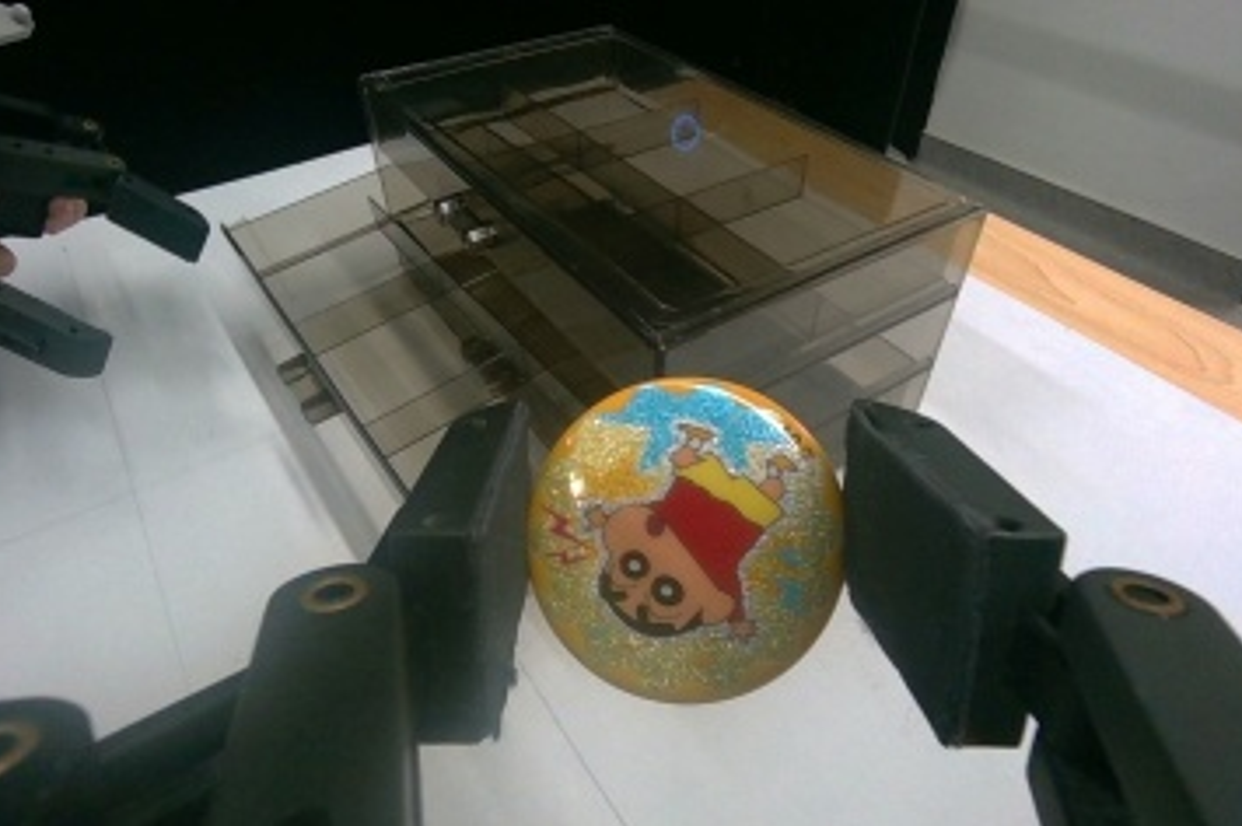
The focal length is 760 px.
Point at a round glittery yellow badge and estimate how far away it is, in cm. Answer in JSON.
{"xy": [687, 512], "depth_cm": 8.4}
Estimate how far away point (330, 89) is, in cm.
84.0
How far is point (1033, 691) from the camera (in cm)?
6.9
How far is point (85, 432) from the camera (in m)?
0.323
